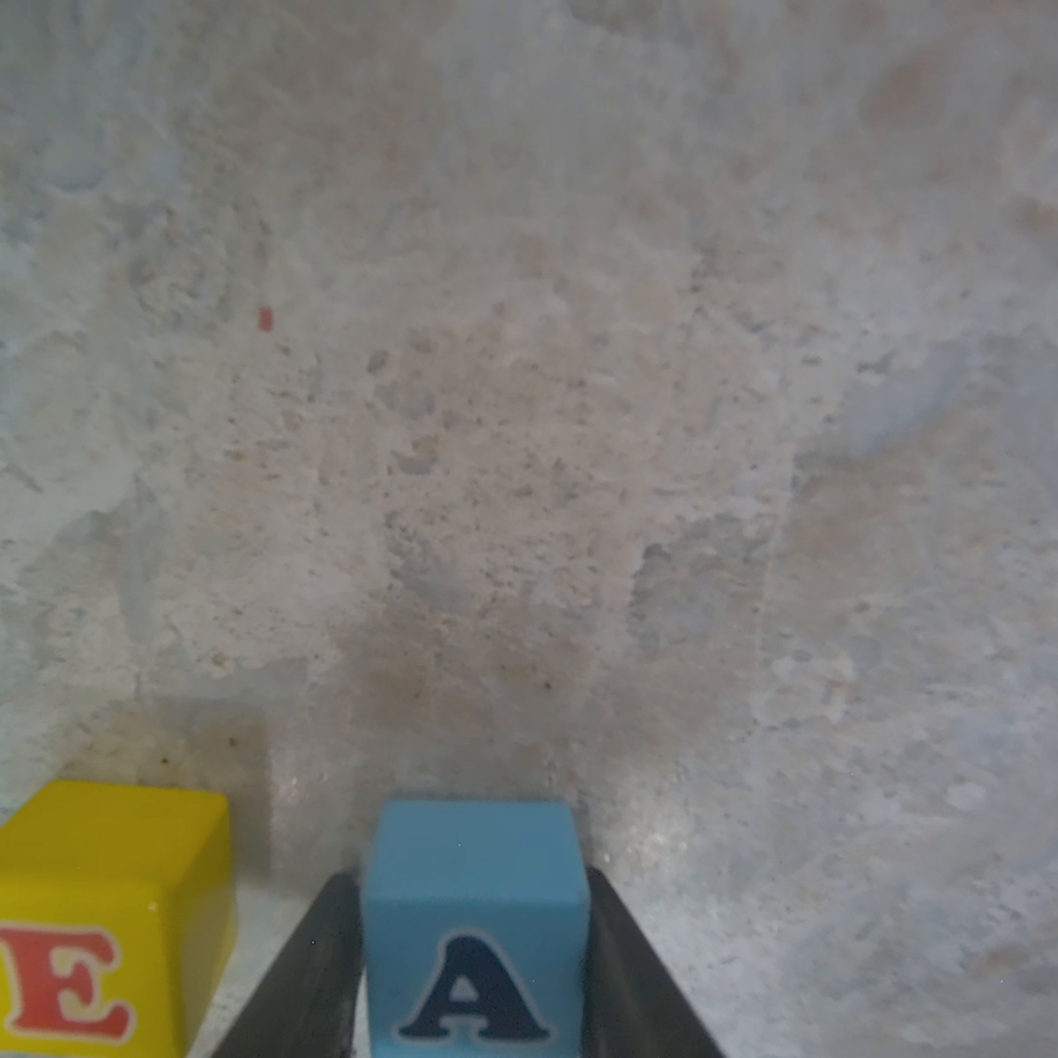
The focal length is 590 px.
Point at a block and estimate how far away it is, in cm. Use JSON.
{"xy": [473, 924], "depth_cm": 7.3}
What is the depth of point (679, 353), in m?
0.071
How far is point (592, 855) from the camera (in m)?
0.090
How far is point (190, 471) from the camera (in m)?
0.076
